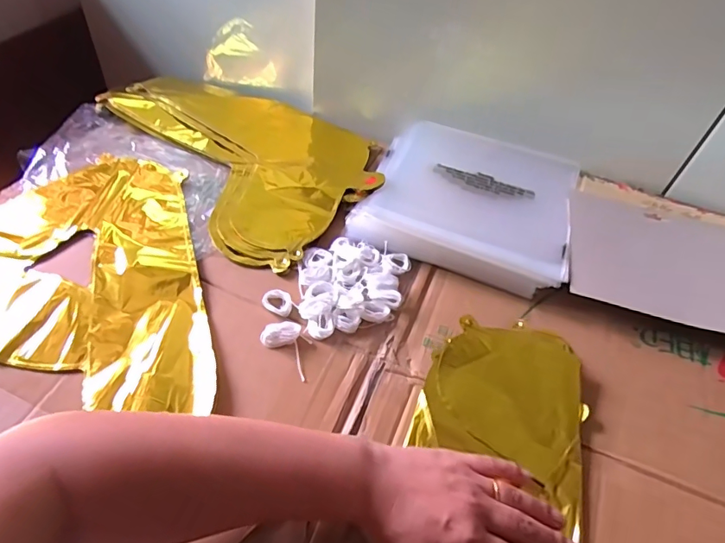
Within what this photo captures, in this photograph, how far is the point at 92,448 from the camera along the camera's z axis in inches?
9.77

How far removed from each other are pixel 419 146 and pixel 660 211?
28.8cm

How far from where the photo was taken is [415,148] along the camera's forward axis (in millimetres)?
642

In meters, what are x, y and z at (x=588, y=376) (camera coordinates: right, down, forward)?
(0.206, 0.097, 0.473)

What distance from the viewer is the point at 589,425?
17.01 inches

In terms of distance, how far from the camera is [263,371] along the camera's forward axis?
17.06 inches

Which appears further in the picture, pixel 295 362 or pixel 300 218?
pixel 300 218

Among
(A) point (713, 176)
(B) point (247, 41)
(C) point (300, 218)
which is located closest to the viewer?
(C) point (300, 218)

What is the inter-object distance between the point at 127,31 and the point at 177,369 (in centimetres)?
78.9

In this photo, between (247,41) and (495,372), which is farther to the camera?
(247,41)

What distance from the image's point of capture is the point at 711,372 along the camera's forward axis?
0.49 m

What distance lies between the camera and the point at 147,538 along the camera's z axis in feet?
0.90

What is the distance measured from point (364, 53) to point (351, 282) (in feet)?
1.12

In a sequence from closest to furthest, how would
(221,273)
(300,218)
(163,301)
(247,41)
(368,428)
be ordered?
(368,428)
(163,301)
(221,273)
(300,218)
(247,41)

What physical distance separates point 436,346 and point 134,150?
464 millimetres

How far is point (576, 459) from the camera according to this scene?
1.324 ft

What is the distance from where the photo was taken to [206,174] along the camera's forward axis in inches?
23.80

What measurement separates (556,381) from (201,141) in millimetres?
515

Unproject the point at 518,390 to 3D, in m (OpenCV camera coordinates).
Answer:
(0.132, 0.103, 0.438)

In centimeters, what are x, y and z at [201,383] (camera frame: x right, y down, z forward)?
(-13.2, 9.2, 39.2)

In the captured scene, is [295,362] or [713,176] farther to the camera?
[713,176]

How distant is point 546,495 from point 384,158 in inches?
16.55

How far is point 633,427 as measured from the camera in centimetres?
44.3
